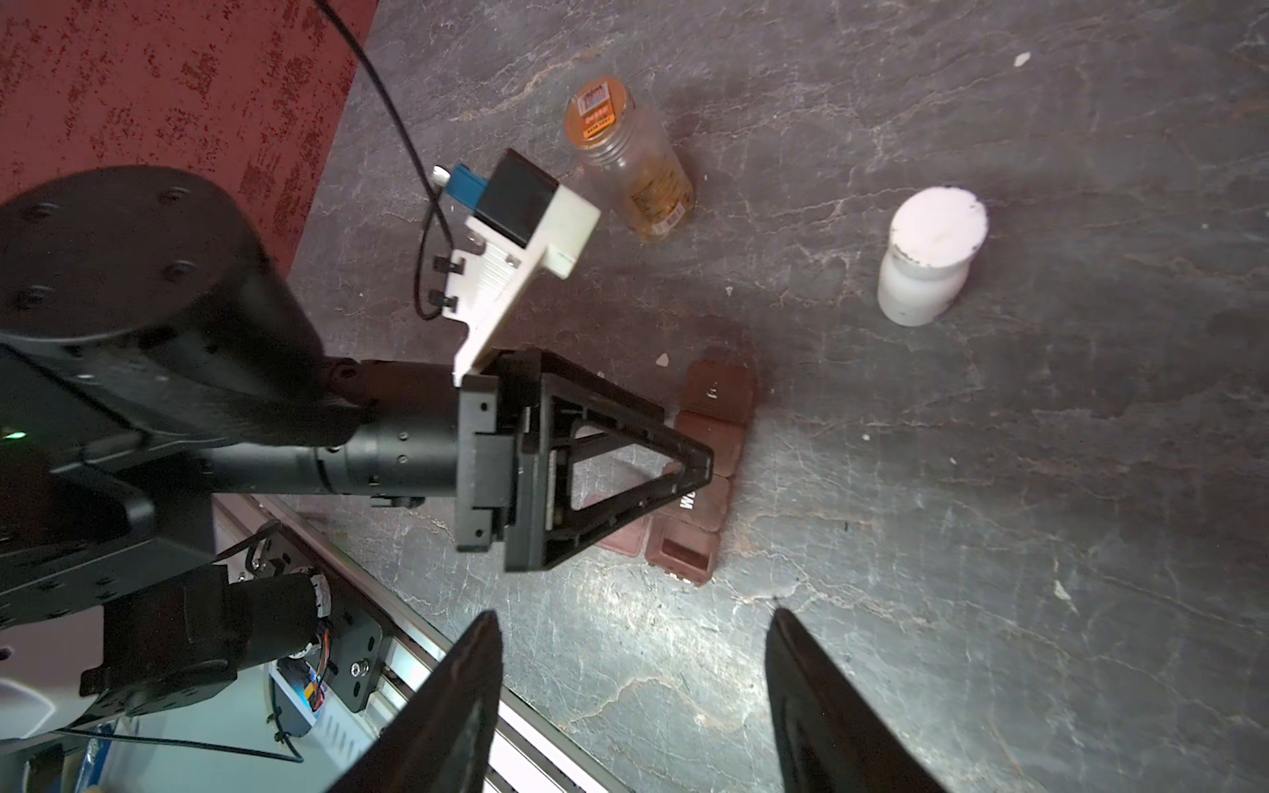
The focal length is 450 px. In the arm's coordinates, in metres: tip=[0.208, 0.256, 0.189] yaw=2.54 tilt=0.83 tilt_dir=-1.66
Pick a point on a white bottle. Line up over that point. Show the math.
White bottle: pixel (927, 262)
Going straight down, the gripper lands at: (775, 552)
Error right in the picture ≈ 0.079 m
Error up in the picture ≈ 0.110 m
Picture right, in the arm's axes = (cos(yaw), sin(yaw)) = (cos(2.54), sin(2.54)) = (-0.824, 0.566)
Picture up, in the arm's axes = (-sin(yaw), cos(yaw)) = (-0.566, -0.824)
Move = error right * picture right + error up * picture up = 0.079 * (-0.824, 0.566) + 0.110 * (-0.566, -0.824) = (-0.127, -0.046) m
Goal = tip + move = (0.208, 0.256) + (-0.127, -0.046) = (0.081, 0.210) m
Distance to move = sqrt((-0.127)^2 + (-0.046)^2) = 0.135 m
Already lined up (within 0.02 m)? 0.135 >= 0.02, so no
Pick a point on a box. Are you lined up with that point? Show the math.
Box: pixel (718, 395)
Going straight down, the gripper lands at: (775, 552)
Error right in the picture ≈ -0.020 m
Error up in the picture ≈ 0.080 m
Picture right, in the arm's axes = (cos(yaw), sin(yaw)) = (cos(2.54), sin(2.54)) = (-0.824, 0.566)
Picture up, in the arm's axes = (-sin(yaw), cos(yaw)) = (-0.566, -0.824)
Move = error right * picture right + error up * picture up = -0.020 * (-0.824, 0.566) + 0.080 * (-0.566, -0.824) = (-0.029, -0.077) m
Goal = tip + move = (0.208, 0.256) + (-0.029, -0.077) = (0.179, 0.179) m
Distance to move = sqrt((-0.029)^2 + (-0.077)^2) = 0.082 m
Lined up (within 0.02 m)? 0.082 >= 0.02, so no
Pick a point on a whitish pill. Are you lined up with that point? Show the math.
Whitish pill: pixel (663, 359)
Going straight down, the gripper lands at: (775, 552)
Error right in the picture ≈ -0.062 m
Error up in the picture ≈ 0.111 m
Picture right, in the arm's axes = (cos(yaw), sin(yaw)) = (cos(2.54), sin(2.54)) = (-0.824, 0.566)
Picture up, in the arm's axes = (-sin(yaw), cos(yaw)) = (-0.566, -0.824)
Move = error right * picture right + error up * picture up = -0.062 * (-0.824, 0.566) + 0.111 * (-0.566, -0.824) = (-0.012, -0.127) m
Goal = tip + move = (0.208, 0.256) + (-0.012, -0.127) = (0.196, 0.129) m
Distance to move = sqrt((-0.012)^2 + (-0.127)^2) = 0.128 m
Lined up (within 0.02 m)? 0.128 >= 0.02, so no
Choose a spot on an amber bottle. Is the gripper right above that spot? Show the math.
Amber bottle: pixel (632, 157)
Going straight down, the gripper lands at: (775, 552)
Error right in the picture ≈ -0.044 m
Error up in the picture ≈ 0.195 m
Picture right, in the arm's axes = (cos(yaw), sin(yaw)) = (cos(2.54), sin(2.54)) = (-0.824, 0.566)
Picture up, in the arm's axes = (-sin(yaw), cos(yaw)) = (-0.566, -0.824)
Move = error right * picture right + error up * picture up = -0.044 * (-0.824, 0.566) + 0.195 * (-0.566, -0.824) = (-0.074, -0.186) m
Goal = tip + move = (0.208, 0.256) + (-0.074, -0.186) = (0.134, 0.070) m
Distance to move = sqrt((-0.074)^2 + (-0.186)^2) = 0.200 m
Lined up (within 0.02 m)? 0.200 >= 0.02, so no
